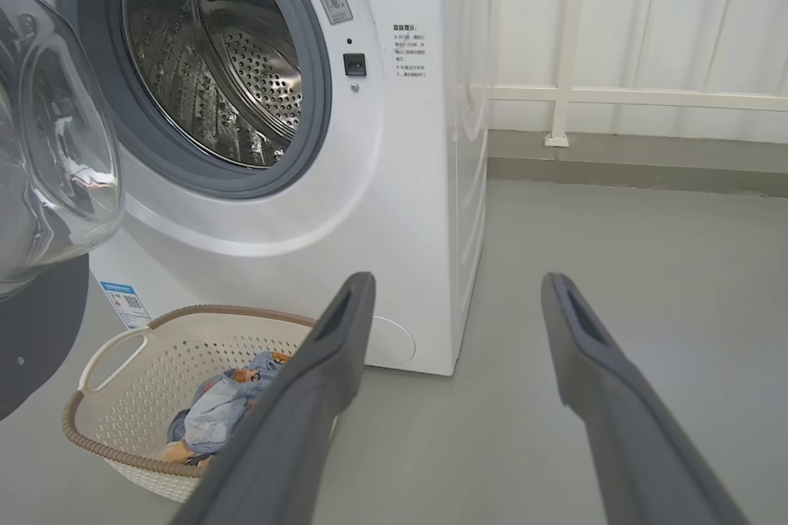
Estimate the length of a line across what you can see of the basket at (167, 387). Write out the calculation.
Physical size ≈ 22.5 cm
Edges: (111, 464), (228, 306)
Size in the image = √((228 − 111)² + (464 − 306)²) = 197 px
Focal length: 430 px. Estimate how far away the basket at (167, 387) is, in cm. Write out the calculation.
Distance from the camera = focal length × physical size / size in the image = 430 × 22.5 / 197 = 49.1 cm
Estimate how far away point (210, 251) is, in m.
0.562
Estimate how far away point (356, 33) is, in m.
0.398
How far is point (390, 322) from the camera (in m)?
0.561
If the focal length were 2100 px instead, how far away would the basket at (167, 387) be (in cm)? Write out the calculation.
Distance from the camera = focal length × physical size / size in the image = 2100 × 22.5 / 197 = 239.8 cm
